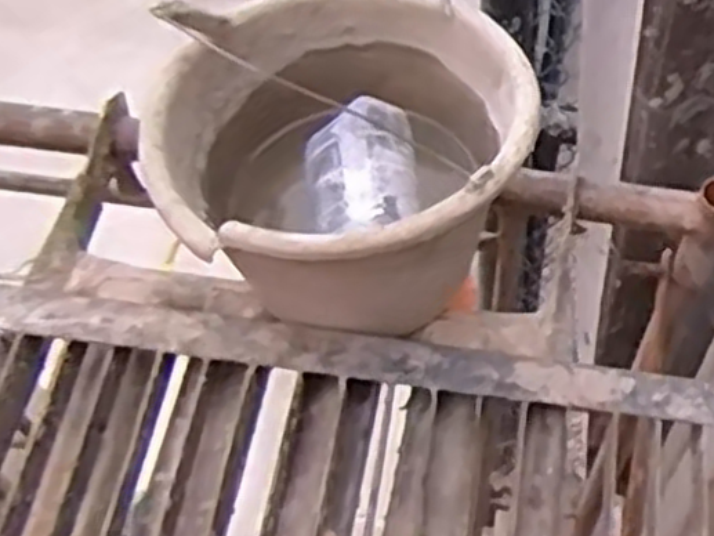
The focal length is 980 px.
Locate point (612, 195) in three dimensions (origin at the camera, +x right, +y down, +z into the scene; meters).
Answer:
(0.248, -0.071, 0.926)

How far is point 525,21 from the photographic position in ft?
4.705

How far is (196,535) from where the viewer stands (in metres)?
0.787

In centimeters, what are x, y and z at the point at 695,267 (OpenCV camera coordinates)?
(35.0, -0.1, 97.5)

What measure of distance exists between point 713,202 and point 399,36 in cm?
34.4

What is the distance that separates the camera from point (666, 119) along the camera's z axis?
1436 mm

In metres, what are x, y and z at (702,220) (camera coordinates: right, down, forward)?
(0.333, -0.047, 0.909)

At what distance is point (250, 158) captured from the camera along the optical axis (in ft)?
2.955

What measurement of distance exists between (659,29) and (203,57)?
30.77 inches

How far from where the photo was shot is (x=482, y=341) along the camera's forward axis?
2.801ft

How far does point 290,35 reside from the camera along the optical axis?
2.756ft

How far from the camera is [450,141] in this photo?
924 mm

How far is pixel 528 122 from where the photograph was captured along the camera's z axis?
736mm

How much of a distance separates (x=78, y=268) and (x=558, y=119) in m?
0.928

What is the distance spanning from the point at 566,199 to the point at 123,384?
0.426 metres

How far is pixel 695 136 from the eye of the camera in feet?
4.779
